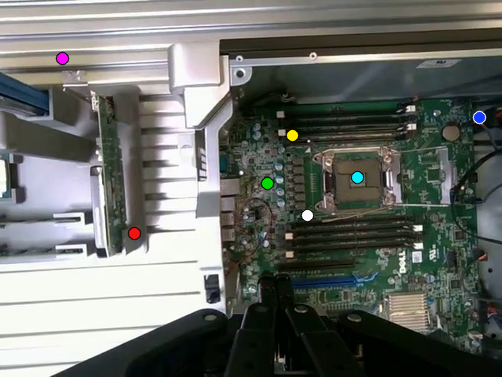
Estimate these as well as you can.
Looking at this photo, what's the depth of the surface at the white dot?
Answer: About 0.360 m.
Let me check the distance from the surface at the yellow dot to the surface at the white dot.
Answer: About 0.095 m.
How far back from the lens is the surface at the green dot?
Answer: About 0.359 m.
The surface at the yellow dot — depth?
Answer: About 0.355 m.
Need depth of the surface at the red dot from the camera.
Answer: About 0.357 m.
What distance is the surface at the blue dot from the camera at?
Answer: About 0.349 m.
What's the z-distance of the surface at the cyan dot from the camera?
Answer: About 0.358 m.
